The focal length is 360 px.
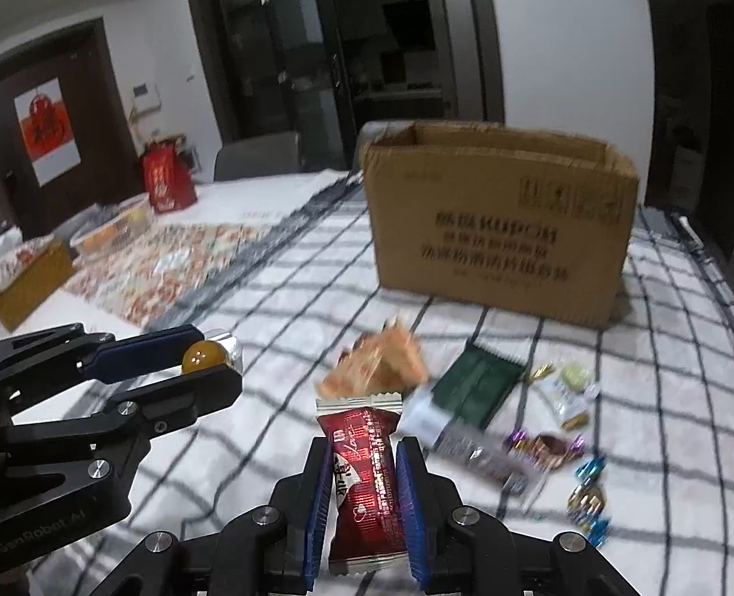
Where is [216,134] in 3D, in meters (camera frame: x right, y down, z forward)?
(-0.884, -1.015, 1.875)

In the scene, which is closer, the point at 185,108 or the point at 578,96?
the point at 578,96

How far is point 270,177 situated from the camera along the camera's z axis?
93.6cm

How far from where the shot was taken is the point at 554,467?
7.36 inches

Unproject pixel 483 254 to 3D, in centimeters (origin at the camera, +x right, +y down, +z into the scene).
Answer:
(9.9, -3.9, 29.6)

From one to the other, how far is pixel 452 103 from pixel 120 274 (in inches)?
60.03

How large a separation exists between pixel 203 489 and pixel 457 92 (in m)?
1.70

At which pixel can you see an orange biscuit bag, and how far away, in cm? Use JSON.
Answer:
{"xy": [382, 360], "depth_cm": 23.9}

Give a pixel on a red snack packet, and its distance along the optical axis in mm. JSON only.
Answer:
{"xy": [365, 486], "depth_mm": 104}

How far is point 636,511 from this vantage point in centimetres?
14.7

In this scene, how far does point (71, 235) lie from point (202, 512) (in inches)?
51.97

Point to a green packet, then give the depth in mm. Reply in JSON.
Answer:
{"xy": [481, 390], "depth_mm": 239}

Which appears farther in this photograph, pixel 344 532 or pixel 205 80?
pixel 205 80

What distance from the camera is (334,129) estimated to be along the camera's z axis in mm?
1696

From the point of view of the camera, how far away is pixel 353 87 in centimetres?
347.7

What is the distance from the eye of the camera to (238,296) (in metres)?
0.42

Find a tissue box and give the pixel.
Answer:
[30, 282]

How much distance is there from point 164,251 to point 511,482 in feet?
2.26

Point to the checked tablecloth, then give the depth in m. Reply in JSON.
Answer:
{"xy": [650, 392], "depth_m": 0.216}

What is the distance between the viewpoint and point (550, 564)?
53 mm

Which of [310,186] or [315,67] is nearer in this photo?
[310,186]

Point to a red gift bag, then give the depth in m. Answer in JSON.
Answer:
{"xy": [167, 180], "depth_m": 0.826}

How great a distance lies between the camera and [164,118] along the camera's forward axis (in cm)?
194.6
